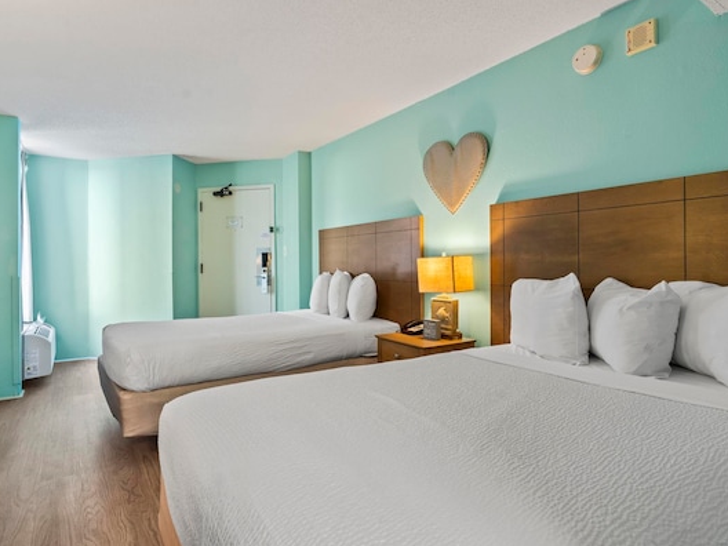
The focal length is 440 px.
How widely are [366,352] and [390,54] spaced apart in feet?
6.84

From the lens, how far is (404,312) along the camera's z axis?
3630 mm

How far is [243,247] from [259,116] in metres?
2.08

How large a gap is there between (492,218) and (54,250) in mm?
4963

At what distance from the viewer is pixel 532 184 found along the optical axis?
271 cm

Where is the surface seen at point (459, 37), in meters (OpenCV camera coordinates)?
(0.55, -1.35, 2.53)

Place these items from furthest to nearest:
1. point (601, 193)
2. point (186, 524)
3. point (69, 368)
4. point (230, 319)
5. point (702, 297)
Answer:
point (69, 368) → point (230, 319) → point (601, 193) → point (702, 297) → point (186, 524)

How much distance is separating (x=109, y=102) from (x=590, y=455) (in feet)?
12.7

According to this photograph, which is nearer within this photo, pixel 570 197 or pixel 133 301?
pixel 570 197

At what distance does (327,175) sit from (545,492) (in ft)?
14.0

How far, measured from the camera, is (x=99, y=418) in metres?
3.28

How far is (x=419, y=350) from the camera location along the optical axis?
2.76m

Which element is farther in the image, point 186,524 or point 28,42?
point 28,42

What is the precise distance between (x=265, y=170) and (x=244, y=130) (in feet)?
4.12

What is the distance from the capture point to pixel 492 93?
2938 mm

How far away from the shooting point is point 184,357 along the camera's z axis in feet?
8.82

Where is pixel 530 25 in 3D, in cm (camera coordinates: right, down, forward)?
(91, -136, 243)

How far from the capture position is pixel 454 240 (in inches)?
128

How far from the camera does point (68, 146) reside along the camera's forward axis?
454 cm

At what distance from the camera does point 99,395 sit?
387 cm

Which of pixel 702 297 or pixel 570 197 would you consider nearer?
pixel 702 297

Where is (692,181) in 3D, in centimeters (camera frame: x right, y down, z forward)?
(145, -41, 199)

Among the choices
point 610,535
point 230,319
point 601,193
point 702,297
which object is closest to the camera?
point 610,535
